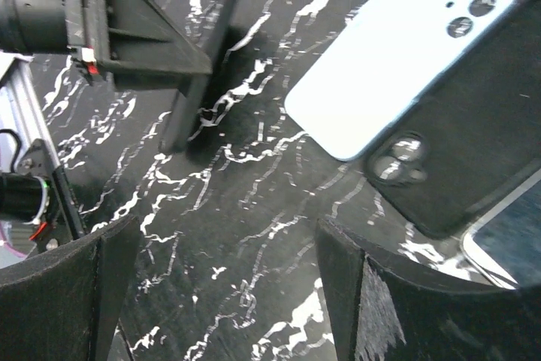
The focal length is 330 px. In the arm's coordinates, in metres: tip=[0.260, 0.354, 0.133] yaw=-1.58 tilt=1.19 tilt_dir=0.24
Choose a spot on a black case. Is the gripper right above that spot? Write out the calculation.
Black case: at (482, 119)
Where the gripper would land: (311, 238)
Gap right in the picture: about 0.116 m
Gap up in the picture: about 0.065 m
Picture right, in the arm's axes = (cos(yaw), sin(yaw)) = (cos(-1.58), sin(-1.58)) = (-0.009, -1.000)
Picture up, in the arm's axes = (-sin(yaw), cos(yaw)) = (1.000, -0.009)
Move = gap right * picture right + gap up * picture up = 0.116 * (-0.009, -1.000) + 0.065 * (1.000, -0.009) = (0.064, -0.117) m
Goal = tip + move = (0.260, 0.354) + (0.064, -0.117) = (0.324, 0.237) m
Distance to move = sqrt(0.064^2 + (-0.117)^2) = 0.133 m
Lined up (within 0.02 m)? 0.133 >= 0.02, so no
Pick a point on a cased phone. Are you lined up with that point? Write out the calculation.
Cased phone: at (402, 40)
Where the gripper would land: (311, 238)
Gap right in the picture: about 0.080 m
Gap up in the picture: about 0.136 m
Picture right, in the arm's axes = (cos(yaw), sin(yaw)) = (cos(-1.58), sin(-1.58)) = (-0.009, -1.000)
Picture up, in the arm's axes = (-sin(yaw), cos(yaw)) = (1.000, -0.009)
Move = gap right * picture right + gap up * picture up = 0.080 * (-0.009, -1.000) + 0.136 * (1.000, -0.009) = (0.135, -0.081) m
Goal = tip + move = (0.260, 0.354) + (0.135, -0.081) = (0.395, 0.273) m
Distance to move = sqrt(0.135^2 + (-0.081)^2) = 0.157 m
Lined up (within 0.02 m)? 0.157 >= 0.02, so no
